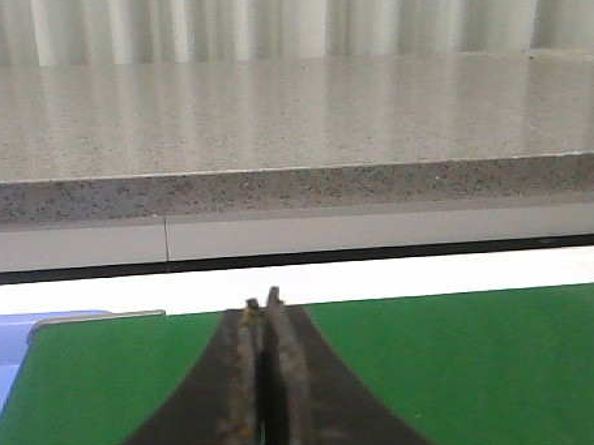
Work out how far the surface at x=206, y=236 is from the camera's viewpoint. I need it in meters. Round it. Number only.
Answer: 0.57
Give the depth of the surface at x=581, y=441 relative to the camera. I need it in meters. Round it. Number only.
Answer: 0.29
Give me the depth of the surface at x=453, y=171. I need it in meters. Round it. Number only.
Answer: 0.58
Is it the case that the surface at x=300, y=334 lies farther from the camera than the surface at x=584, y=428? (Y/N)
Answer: N
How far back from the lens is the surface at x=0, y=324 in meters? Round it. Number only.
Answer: 0.44
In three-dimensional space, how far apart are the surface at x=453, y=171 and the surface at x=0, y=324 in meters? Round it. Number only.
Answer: 0.39
